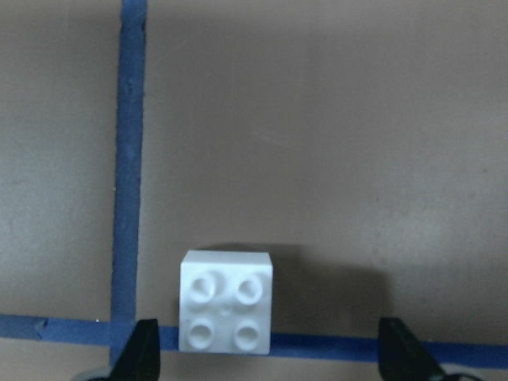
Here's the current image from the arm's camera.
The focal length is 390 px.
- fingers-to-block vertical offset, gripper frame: 2.4 cm up
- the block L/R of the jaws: left
